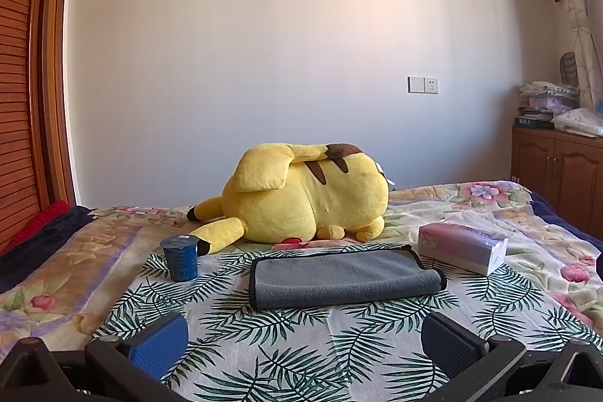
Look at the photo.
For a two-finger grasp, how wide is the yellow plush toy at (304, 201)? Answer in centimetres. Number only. 20.8
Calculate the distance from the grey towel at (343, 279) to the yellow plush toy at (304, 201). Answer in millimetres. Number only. 271
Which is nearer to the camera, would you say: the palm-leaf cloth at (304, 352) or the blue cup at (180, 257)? palm-leaf cloth
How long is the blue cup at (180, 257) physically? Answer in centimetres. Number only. 7.4
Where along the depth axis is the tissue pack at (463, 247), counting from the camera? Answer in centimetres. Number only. 57.6
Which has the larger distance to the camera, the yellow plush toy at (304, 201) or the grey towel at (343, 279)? yellow plush toy
